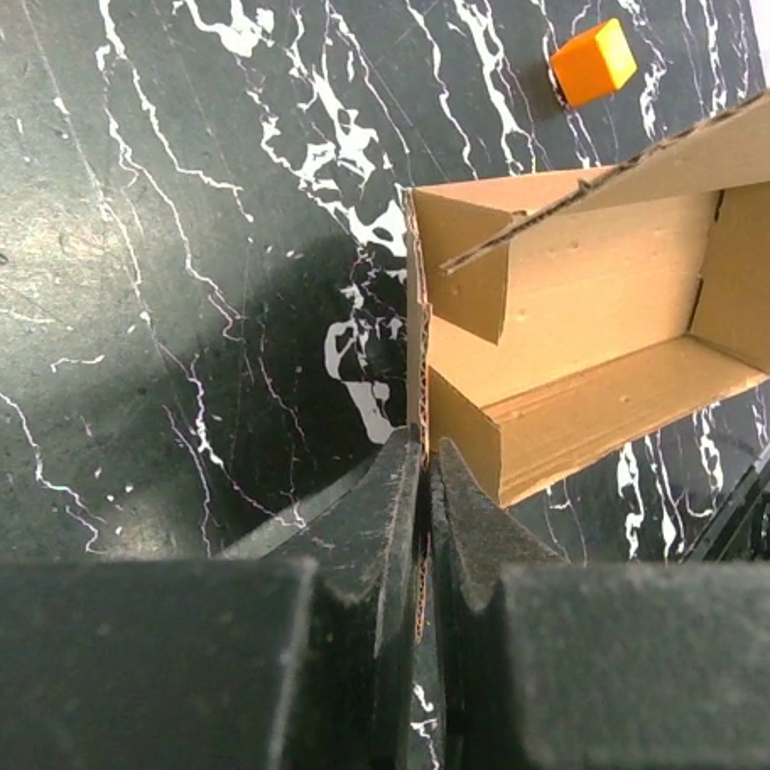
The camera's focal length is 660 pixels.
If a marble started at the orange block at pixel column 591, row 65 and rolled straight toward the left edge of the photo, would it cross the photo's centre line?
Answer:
Yes.
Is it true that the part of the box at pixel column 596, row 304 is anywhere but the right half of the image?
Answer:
No.
